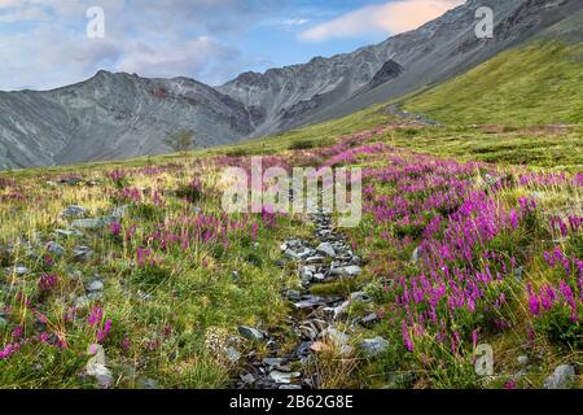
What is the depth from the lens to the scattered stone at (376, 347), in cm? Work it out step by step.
Opposite edges: (360, 347), (388, 343)
Actual size across the line of sight ≈ 34.1 cm
Size in the image = √((388 − 360)² + (347 − 343)²) = 28 px
Focal length ≈ 430 px
Depth = focal length × actual size / size in the image = 430 × 34.1 / 28 = 523.7 cm
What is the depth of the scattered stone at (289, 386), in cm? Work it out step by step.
Opposite edges: (278, 386), (301, 386)
Actual size across the line of sight ≈ 25.2 cm
Size in the image = 301 − 278 = 23 px
Depth = focal length × actual size / size in the image = 430 × 25.2 / 23 = 471.1 cm
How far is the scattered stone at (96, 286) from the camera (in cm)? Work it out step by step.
Opposite edges: (86, 287), (103, 287)
Actual size across the line of sight ≈ 23.9 cm
Size in the image = 103 − 86 = 17 px
Depth = focal length × actual size / size in the image = 430 × 23.9 / 17 = 604.5 cm
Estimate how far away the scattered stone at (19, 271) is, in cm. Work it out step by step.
Opposite edges: (8, 270), (28, 270)
Actual size across the line of sight ≈ 29.8 cm
Size in the image = 28 − 8 = 20 px
Depth = focal length × actual size / size in the image = 430 × 29.8 / 20 = 640.7 cm
